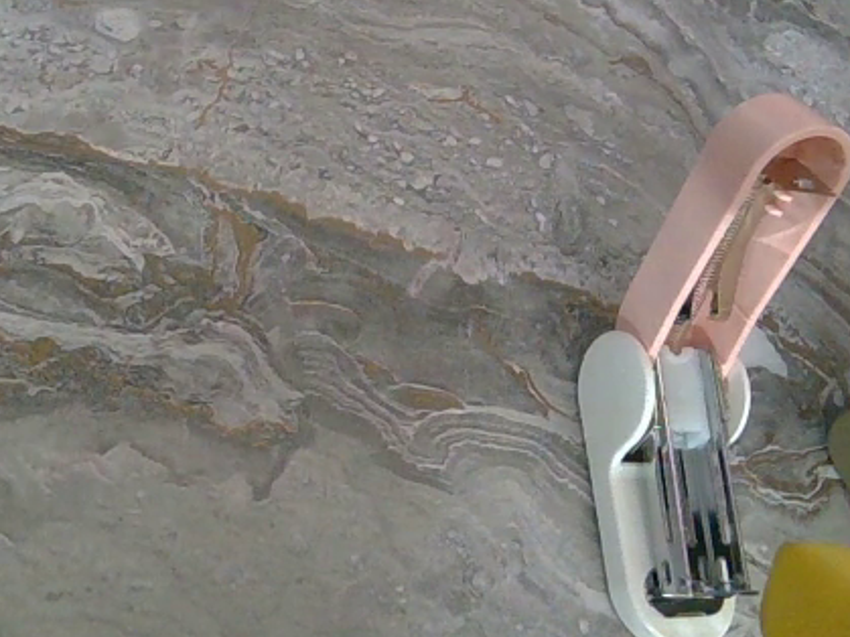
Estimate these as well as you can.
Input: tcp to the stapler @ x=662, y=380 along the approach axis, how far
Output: 76 mm from the fingertips.
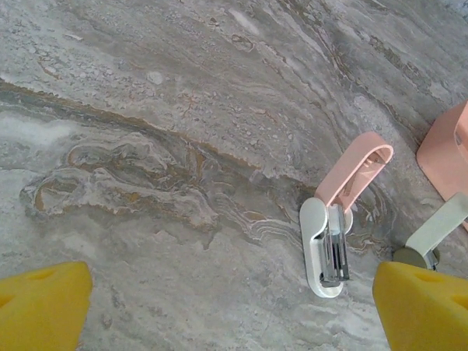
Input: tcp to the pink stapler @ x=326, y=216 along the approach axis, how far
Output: 99 mm from the fingertips.
